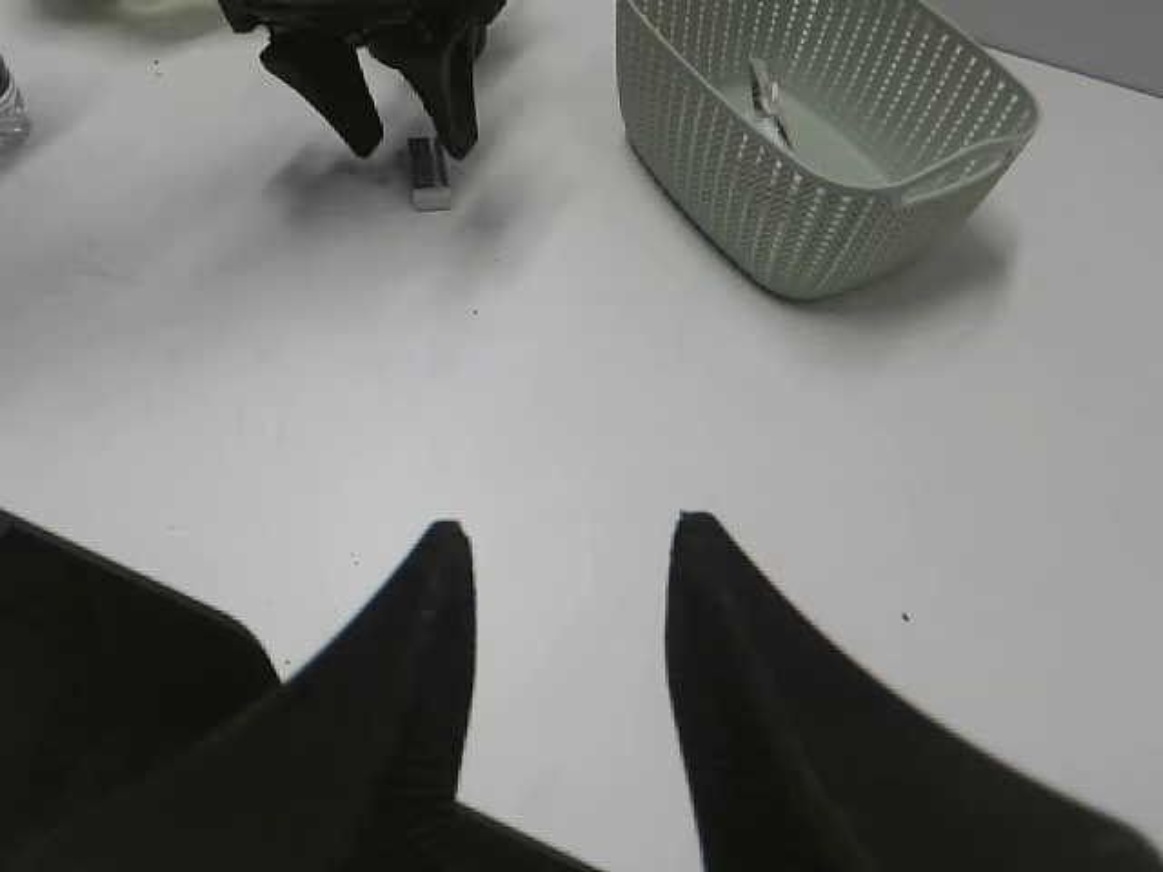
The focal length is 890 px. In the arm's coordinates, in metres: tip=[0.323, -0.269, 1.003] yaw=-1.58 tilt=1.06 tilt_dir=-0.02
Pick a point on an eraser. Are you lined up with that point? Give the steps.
Eraser: pixel (431, 168)
Going straight down, the gripper lands: below the image
Error right in the image ≈ -0.068 m
Error up in the image ≈ 0.344 m
Image right, in the arm's axes = (cos(yaw), sin(yaw)) = (cos(-1.58), sin(-1.58)) = (-0.009, -1.000)
Image up, in the arm's axes = (-sin(yaw), cos(yaw)) = (1.000, -0.009)
Move = error right × image right + error up × image up = -0.068 × (-0.009, -1.000) + 0.344 × (1.000, -0.009) = (0.345, 0.065) m
New position = tip + move = (0.323, -0.269) + (0.345, 0.065) = (0.668, -0.204) m
Length of the move = √(0.345² + 0.065²) = 0.351 m
Lined up (within 0.02 m)? 0.351 ≥ 0.02, so no
